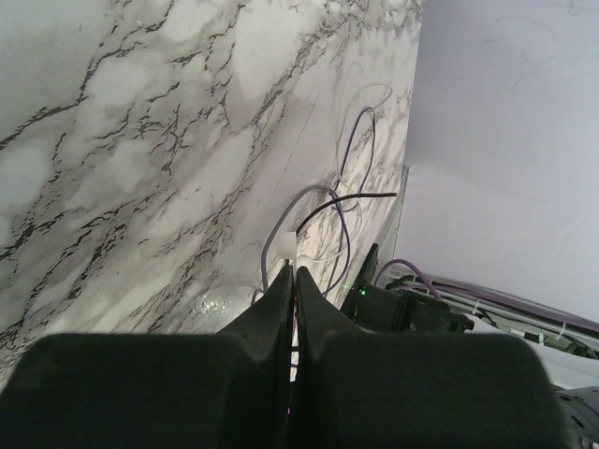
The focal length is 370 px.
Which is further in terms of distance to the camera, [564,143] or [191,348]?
[564,143]

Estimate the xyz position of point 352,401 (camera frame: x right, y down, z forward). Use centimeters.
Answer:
(0.4, 1.5, 3.0)

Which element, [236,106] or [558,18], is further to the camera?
[558,18]

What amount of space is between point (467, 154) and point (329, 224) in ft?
1.37

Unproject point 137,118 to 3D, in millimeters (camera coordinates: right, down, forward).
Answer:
(-55, -36, 123)

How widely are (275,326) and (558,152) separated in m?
0.66

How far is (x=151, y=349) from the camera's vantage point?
3.3cm

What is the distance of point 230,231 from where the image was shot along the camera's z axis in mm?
193

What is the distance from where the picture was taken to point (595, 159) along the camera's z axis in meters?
0.56

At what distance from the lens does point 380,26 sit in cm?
33.0

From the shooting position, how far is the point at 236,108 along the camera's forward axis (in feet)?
0.56

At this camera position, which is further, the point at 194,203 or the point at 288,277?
the point at 194,203

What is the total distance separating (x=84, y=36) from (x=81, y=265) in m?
0.07

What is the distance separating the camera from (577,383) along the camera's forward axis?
40.3 cm

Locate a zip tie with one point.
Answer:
(281, 245)

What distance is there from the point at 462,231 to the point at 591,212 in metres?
0.21

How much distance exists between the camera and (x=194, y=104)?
14.5cm

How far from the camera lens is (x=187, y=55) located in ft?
0.45
